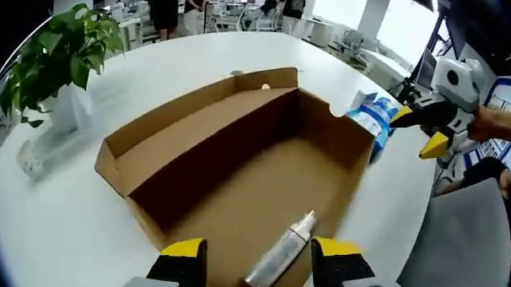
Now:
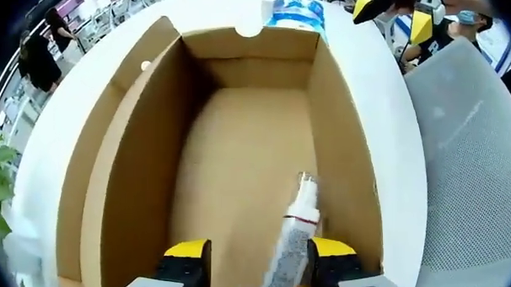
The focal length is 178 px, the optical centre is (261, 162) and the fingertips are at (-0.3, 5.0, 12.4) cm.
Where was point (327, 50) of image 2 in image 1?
[373, 154]
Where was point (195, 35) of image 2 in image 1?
[305, 93]
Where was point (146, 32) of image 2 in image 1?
[278, 69]
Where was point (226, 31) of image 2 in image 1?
[323, 104]
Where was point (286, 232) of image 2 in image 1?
[286, 238]
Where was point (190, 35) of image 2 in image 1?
[303, 92]
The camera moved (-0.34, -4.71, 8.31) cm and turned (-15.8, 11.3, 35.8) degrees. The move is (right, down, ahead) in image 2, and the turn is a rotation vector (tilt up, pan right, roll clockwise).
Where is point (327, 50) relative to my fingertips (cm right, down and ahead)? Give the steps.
Same point in image 1: (373, 154)
Lens distortion: too large to triangulate
Depth by eye ≈ 13.4 cm
Right of the camera ≈ 6.2 cm
Down from the camera ≈ -10.5 cm
Offset = (right, down, depth) - fingertips = (6.2, -10.5, 13.4) - (-0.3, 5.0, 12.4) = (6.5, -15.5, 1.0) cm
Between the fingers? no
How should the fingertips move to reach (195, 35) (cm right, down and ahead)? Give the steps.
Same point in image 1: (305, 93)
Lens distortion: too large to triangulate
Depth by eye ≈ 14.3 cm
Right of the camera ≈ -7.0 cm
Down from the camera ≈ -13.5 cm
Offset = (right, down, depth) - fingertips = (-7.0, -13.5, 14.3) - (-0.3, 5.0, 12.4) = (-6.7, -18.5, 1.9) cm
Between the fingers? no
